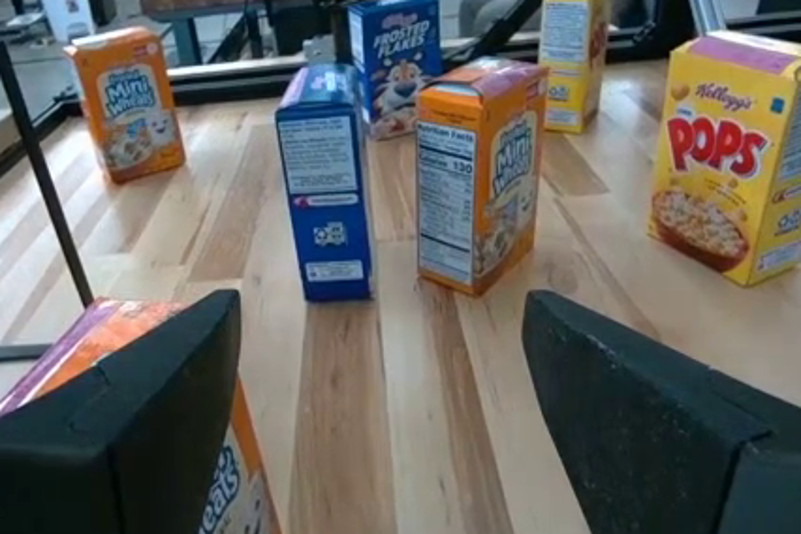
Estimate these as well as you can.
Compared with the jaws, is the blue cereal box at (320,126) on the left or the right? left
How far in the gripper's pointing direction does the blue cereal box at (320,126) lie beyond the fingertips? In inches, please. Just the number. 8
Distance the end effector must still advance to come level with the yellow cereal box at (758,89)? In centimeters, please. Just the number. 21
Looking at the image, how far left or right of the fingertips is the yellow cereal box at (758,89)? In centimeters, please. right by 20
